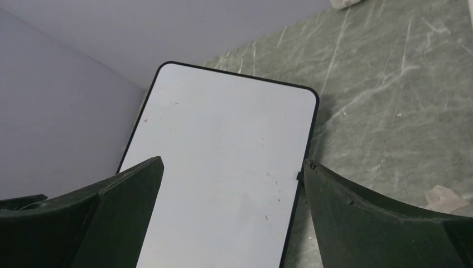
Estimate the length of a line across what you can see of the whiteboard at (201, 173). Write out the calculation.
Real size: about 29.4 cm
Edge pixels: (123, 158), (297, 192)
Apparent size = sqrt((297 - 123)^2 + (192 - 158)^2) = 177 px
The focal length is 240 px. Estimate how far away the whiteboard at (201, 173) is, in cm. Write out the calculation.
Distance from the camera = focal length * real size / apparent size = 240 * 29.4 / 177 = 39.9 cm
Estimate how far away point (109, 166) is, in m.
0.860
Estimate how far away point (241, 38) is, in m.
0.636
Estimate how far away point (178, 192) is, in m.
0.385
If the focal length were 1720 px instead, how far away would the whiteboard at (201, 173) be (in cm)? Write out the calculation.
Distance from the camera = focal length * real size / apparent size = 1720 * 29.4 / 177 = 285.7 cm
